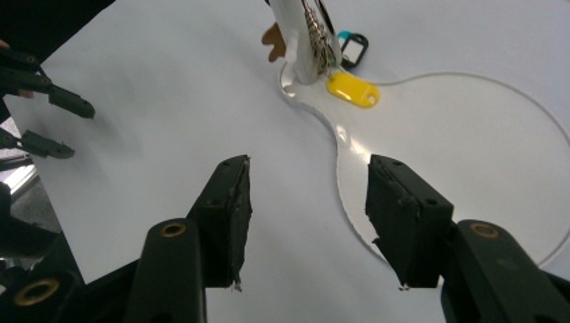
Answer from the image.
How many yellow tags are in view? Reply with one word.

One

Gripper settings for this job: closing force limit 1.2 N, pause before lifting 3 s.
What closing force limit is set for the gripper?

The closing force limit is set to 1.2 N.

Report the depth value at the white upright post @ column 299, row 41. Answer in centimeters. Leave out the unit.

21.5

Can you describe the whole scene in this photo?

A black two-jawed gripper reaches over a white tabletop where a white stand with a flat, rounded base is set. Colored tags hang around the stand's upright post, and part of another black gripper shows at the left edge.

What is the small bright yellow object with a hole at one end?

A plastic key tag

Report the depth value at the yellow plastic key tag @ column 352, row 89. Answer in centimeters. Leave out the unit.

26.3

